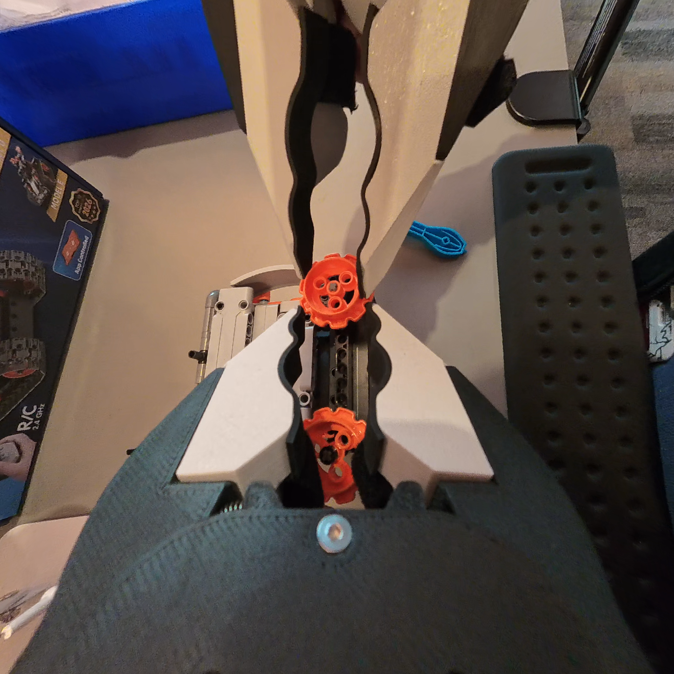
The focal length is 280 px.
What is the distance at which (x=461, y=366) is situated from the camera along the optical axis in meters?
0.253

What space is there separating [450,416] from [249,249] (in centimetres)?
26.8

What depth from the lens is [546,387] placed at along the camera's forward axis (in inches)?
8.91

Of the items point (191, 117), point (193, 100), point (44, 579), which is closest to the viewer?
point (44, 579)

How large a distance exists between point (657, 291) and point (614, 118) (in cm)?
184.5

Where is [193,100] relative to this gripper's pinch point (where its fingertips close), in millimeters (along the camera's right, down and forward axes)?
(-153, -237, 150)

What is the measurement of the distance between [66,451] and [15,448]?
34 mm

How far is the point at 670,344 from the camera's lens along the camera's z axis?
21.5cm

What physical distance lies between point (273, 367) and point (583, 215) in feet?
1.008

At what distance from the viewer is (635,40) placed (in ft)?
4.658

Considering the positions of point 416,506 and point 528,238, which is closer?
point 416,506

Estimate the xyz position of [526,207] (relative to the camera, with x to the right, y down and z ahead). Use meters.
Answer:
(0.171, -0.117, 0.255)

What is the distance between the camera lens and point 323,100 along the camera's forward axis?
0.116 meters

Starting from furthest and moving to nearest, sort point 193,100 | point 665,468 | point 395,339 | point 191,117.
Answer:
point 191,117 → point 193,100 → point 665,468 → point 395,339

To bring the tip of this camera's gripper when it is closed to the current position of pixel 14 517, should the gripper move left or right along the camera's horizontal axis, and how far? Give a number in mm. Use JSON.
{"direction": "left", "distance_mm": 292}

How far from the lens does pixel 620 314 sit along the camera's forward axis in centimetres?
23.1

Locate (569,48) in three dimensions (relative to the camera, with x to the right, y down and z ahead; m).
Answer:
(1.184, -1.468, 1.438)

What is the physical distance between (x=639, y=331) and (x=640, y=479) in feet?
0.369

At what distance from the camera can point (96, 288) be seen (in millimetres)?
292

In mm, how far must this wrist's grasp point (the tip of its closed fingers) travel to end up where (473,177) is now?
239

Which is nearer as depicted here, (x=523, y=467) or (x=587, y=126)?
(x=523, y=467)

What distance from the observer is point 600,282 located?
237mm

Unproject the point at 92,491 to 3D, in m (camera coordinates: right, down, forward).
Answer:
(-0.221, 0.140, 0.256)

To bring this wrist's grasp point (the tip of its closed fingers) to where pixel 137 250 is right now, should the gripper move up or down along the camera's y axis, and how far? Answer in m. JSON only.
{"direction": "up", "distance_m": 0.075}

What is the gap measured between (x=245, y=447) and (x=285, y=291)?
148 mm

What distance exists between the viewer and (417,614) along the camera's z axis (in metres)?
0.041

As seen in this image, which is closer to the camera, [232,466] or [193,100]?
[232,466]
